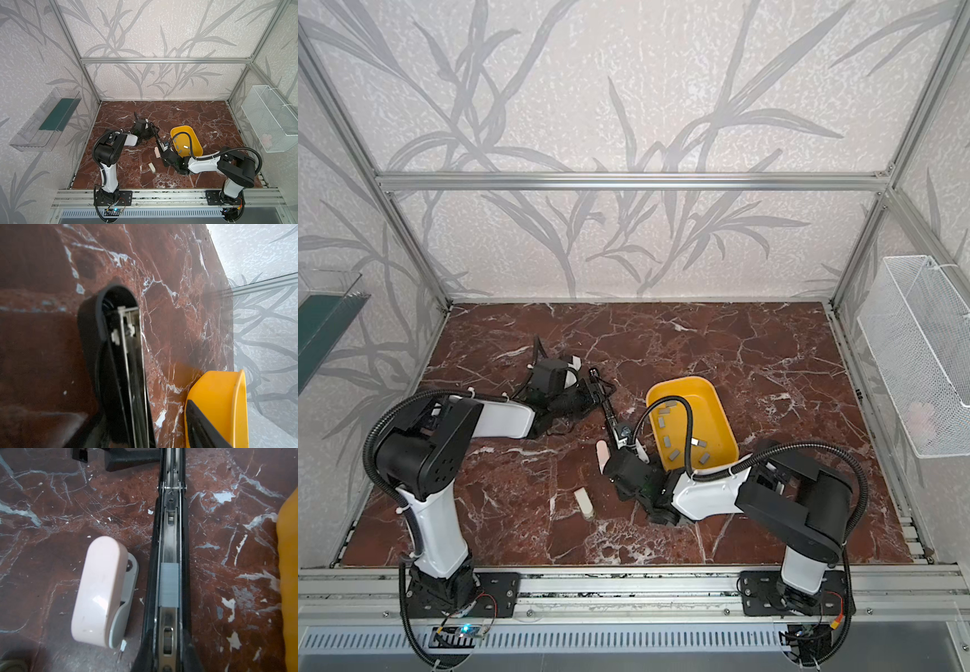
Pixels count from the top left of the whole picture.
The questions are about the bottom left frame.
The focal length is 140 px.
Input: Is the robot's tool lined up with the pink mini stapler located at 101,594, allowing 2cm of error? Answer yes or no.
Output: no
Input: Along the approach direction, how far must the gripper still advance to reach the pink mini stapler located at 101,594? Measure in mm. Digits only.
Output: 6
